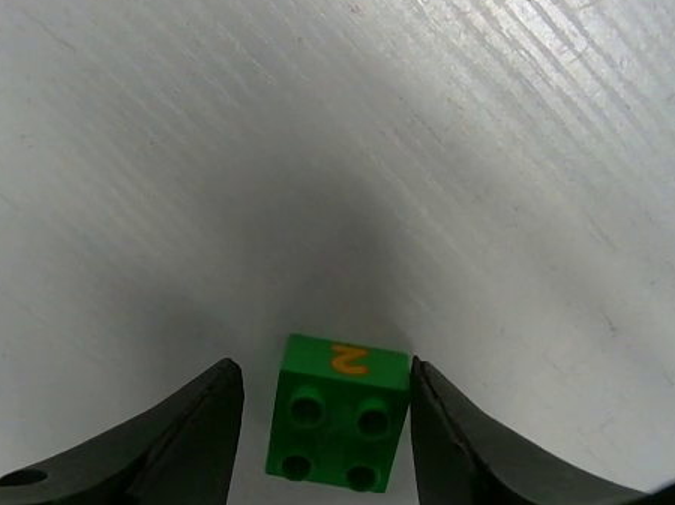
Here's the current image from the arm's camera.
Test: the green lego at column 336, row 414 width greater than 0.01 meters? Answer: yes
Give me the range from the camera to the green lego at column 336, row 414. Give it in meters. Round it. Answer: 0.14 meters
